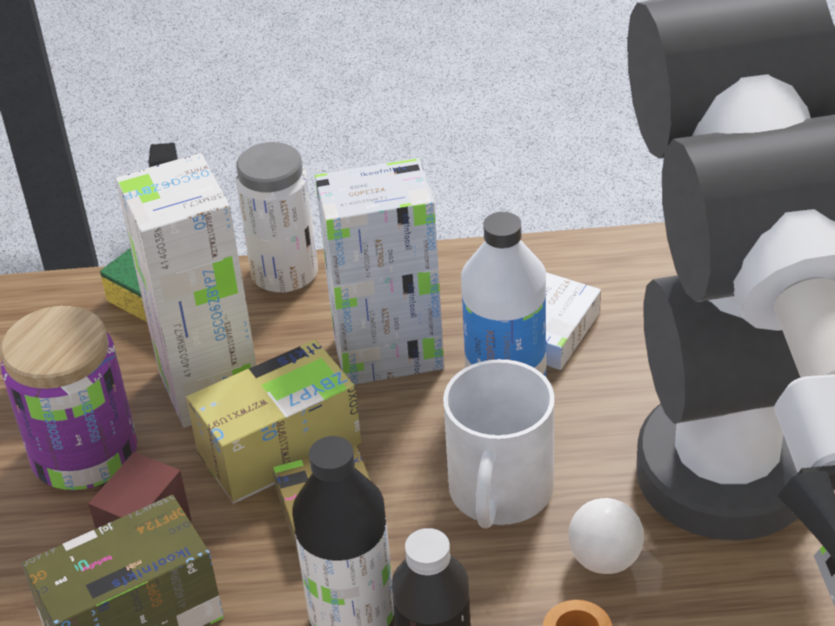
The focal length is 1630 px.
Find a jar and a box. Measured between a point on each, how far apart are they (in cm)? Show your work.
Jar: at (277, 216), depth ≈ 143.2 cm
Box: at (187, 276), depth ≈ 127.7 cm
Gap in the image plane ≈ 7.9 cm
Depth gap = 143.2 - 127.7 = 15.5 cm
Straight-line distance = √(gap in the image plane² + depth gap²) = √(7.9² + 15.5²) = 17.4 cm
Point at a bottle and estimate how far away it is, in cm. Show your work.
Position in the image: (504, 297)
Edges: (503, 211), (503, 359)
Size in the image = 359 - 211 = 148 px
Actual size ≈ 12.5 cm
Distance from the camera = focal length · actual size / size in the image = 1630 · 12.5 / 148 = 137.7 cm
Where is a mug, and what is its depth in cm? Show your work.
Position in the image: (499, 462)
Edges: (498, 360), (498, 523)
Size in the image = 523 - 360 = 163 px
Actual size ≈ 12.8 cm
Distance from the camera = focal length · actual size / size in the image = 1630 · 12.8 / 163 = 128.0 cm
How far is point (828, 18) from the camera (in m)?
1.083
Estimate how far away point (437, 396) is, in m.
1.390
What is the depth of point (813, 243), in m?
1.011
